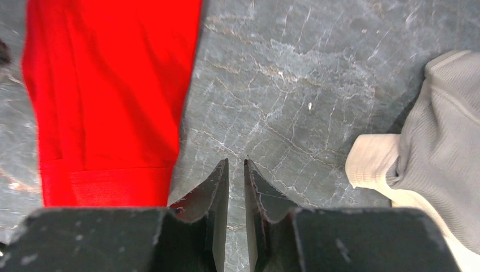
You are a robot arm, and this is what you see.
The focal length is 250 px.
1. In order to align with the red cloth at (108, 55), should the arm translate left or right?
left
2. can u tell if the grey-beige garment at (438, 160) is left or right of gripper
right
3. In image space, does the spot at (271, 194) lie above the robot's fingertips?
no
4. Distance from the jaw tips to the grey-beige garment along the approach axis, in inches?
0.4 inches
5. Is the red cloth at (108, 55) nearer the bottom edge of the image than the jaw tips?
no
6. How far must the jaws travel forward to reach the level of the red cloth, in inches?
2.4 inches
